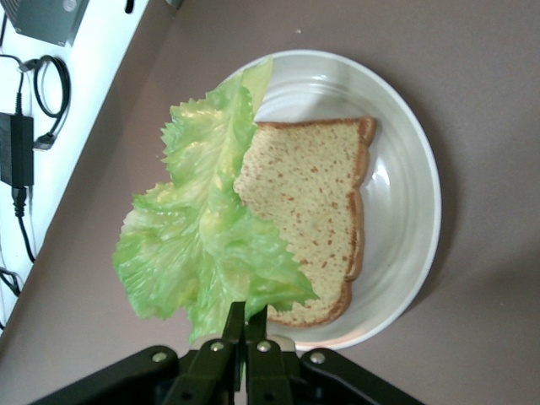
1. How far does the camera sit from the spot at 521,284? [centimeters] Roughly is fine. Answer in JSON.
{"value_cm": 17}
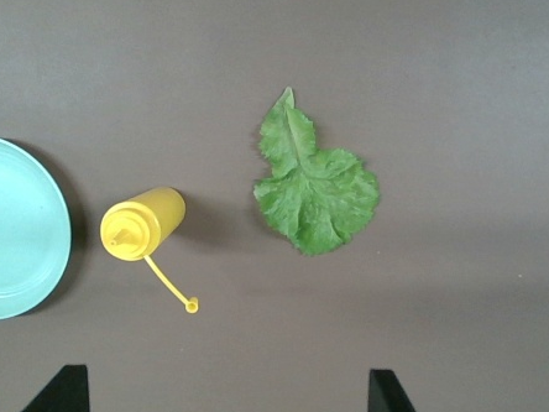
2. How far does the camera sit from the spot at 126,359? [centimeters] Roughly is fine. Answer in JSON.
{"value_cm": 54}
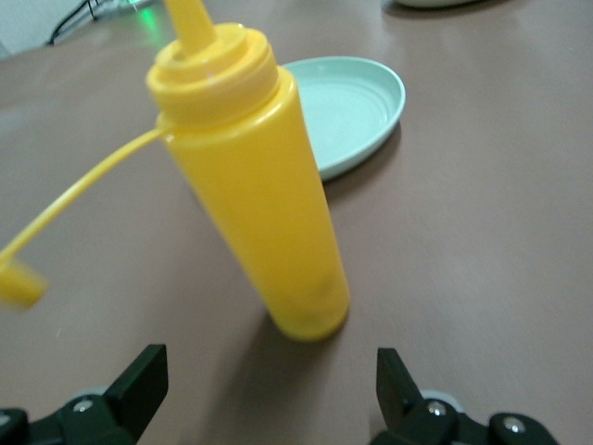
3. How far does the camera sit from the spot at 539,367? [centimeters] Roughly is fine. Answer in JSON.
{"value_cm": 16}
